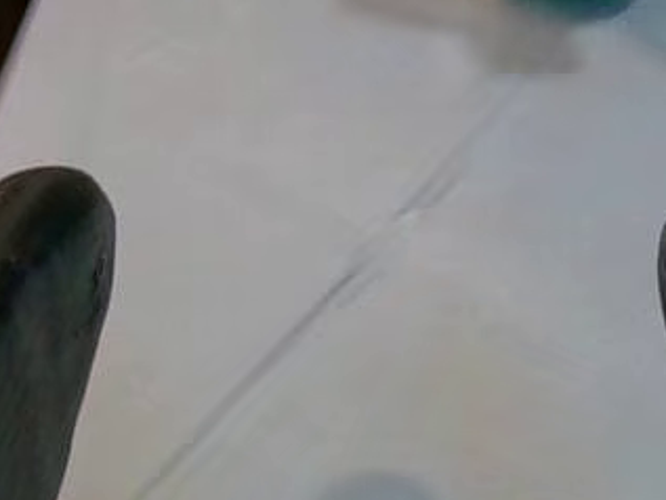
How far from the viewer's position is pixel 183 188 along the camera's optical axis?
0.706ft

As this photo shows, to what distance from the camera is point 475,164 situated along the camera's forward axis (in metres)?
0.225

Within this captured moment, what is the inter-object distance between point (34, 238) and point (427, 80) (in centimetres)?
19.4

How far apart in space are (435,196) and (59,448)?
0.463 feet

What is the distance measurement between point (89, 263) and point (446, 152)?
150mm

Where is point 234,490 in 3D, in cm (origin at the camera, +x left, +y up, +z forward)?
(1.7, -4.0, 14.8)

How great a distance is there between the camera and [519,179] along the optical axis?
0.220 m

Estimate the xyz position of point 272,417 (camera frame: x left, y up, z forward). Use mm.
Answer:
(11, -30, 160)

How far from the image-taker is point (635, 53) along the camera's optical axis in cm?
27.4

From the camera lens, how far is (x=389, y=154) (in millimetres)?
228

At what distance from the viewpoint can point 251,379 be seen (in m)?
0.167

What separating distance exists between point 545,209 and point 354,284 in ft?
0.181

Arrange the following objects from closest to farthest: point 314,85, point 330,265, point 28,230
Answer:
1. point 28,230
2. point 330,265
3. point 314,85

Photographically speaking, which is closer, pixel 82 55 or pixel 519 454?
pixel 519 454

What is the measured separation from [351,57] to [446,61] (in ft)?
0.099

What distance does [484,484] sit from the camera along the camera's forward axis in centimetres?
15.0

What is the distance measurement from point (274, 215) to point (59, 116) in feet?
0.260

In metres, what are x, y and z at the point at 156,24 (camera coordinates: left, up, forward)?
(0.061, 0.078, 0.290)

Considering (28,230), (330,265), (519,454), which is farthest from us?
(330,265)

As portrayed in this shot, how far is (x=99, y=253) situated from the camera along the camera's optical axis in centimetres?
9.6

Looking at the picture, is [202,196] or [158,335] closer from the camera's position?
[158,335]

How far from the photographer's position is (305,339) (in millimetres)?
175

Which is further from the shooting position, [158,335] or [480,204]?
[480,204]
